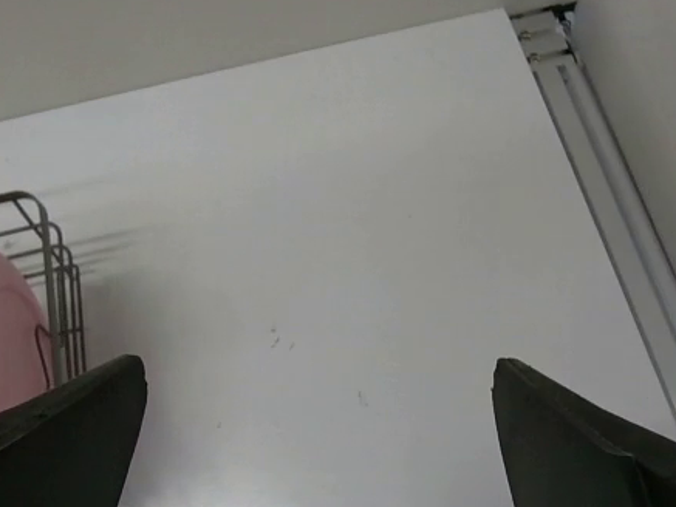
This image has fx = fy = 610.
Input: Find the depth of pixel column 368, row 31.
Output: 62.8 centimeters
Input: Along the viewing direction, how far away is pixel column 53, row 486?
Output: 10.0 centimeters
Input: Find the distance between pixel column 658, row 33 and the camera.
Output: 51.9 centimeters
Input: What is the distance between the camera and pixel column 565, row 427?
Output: 10.0 centimeters
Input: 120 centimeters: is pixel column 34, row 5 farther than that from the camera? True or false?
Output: False
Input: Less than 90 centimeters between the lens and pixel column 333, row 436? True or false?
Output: True
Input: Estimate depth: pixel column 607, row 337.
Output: 49.1 centimeters
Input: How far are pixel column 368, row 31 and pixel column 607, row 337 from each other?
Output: 37.5 centimeters
